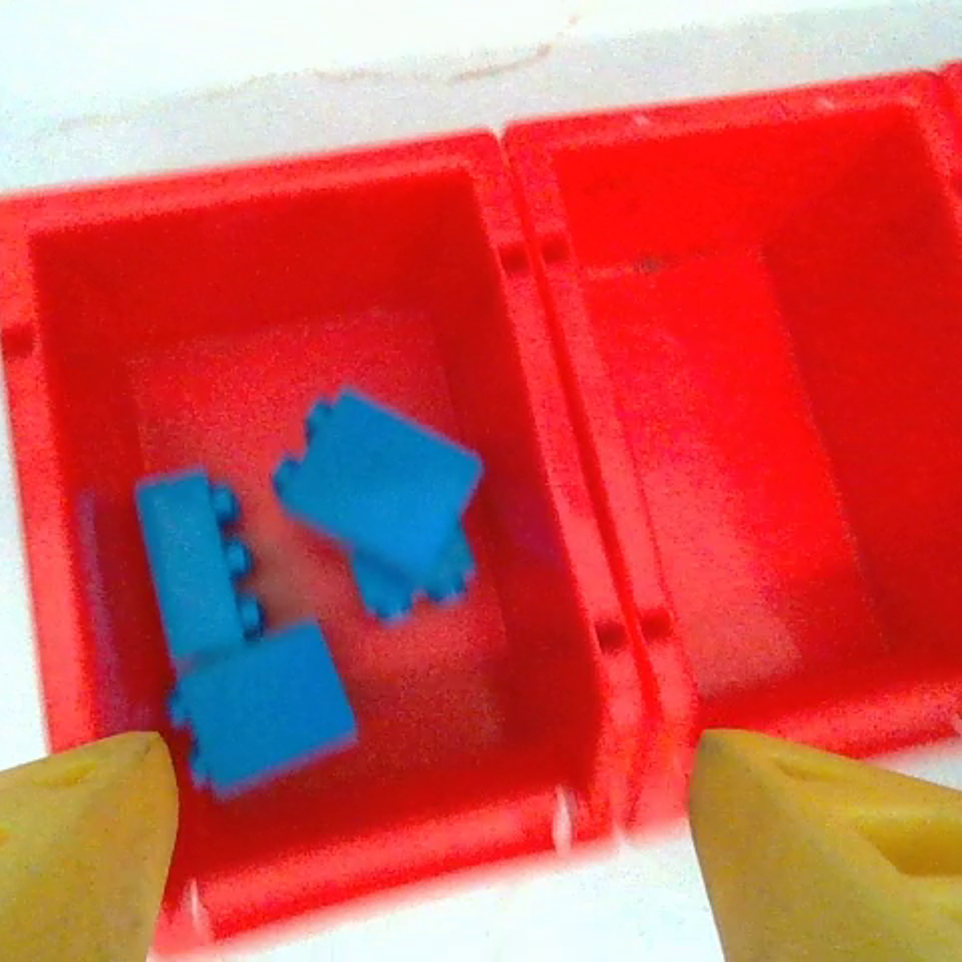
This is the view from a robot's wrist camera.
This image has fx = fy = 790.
Input: What's the minimum gripper opening that fits around the blue brick at <187, 512>, in inches?
Output: 1.0 inches
Input: How long does the blue brick at <187, 512> measure from end to end, in inches?
Output: 1.9 inches
Input: Work out how far the blue brick at <187, 512> is from the camera's viewpoint. (in inches)
Output: 8.1 inches
